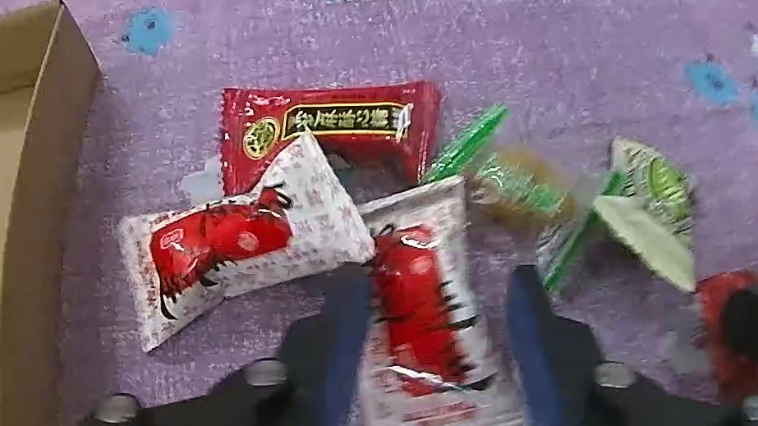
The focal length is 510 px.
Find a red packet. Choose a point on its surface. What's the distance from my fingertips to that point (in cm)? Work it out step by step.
Where the fingertips would meet: pixel (435, 278), depth ≈ 13.1 cm
Red packet: pixel (378, 123), depth ≈ 13.6 cm
Ahead = object depth - fingertip depth = 13.6 - 13.1 = 0.5 cm
Right of the fingertips ≈ -1.5 cm
Down from the fingertips ≈ -4.1 cm
Total distance = sqrt(ahead^2 + right^2 + down^2) = sqrt(0.5^2 + (-1.5)^2 + (-4.1)^2) = 4.4 cm
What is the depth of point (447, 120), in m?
0.156
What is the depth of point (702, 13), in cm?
19.1
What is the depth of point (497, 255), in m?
0.135
